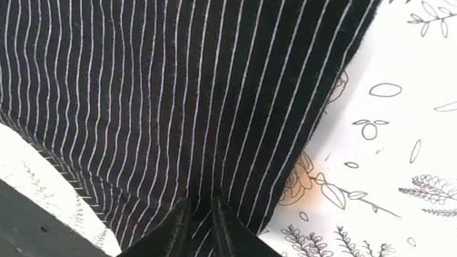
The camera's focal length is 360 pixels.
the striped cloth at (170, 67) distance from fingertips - 58 mm
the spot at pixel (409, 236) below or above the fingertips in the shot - below
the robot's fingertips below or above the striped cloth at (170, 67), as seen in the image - below
